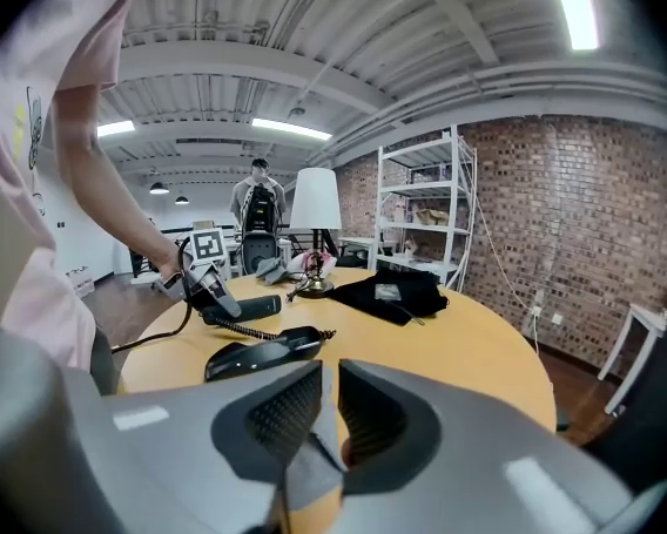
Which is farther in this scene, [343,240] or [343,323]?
[343,240]

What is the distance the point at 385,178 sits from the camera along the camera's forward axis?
2.759 meters

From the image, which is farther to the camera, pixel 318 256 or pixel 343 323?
pixel 318 256

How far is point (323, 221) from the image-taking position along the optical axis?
1.557 feet

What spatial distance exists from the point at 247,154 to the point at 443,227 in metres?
4.354

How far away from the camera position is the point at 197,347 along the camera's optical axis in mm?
268

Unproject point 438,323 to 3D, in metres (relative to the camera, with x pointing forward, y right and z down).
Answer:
(0.403, 0.271, 0.144)

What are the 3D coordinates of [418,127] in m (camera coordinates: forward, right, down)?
(2.052, 1.244, -2.049)

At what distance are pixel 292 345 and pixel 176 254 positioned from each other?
290 mm

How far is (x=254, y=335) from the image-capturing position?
29.4cm

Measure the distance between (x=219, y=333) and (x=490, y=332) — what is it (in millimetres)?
643

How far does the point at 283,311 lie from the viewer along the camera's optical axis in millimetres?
445

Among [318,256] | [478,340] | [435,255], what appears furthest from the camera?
[435,255]

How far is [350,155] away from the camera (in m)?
3.407

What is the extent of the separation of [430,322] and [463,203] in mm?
2072

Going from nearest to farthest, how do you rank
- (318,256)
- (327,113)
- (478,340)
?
(478,340) < (318,256) < (327,113)

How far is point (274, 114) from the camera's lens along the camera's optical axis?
8.076 ft

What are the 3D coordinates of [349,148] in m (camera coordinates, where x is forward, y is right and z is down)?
(3.386, 0.345, -2.551)

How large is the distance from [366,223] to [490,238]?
81.91 inches

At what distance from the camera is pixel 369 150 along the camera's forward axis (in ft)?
9.684

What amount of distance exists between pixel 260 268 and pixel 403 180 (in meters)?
2.622

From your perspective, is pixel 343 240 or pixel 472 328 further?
pixel 343 240

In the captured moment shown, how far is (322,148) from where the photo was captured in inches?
131.15
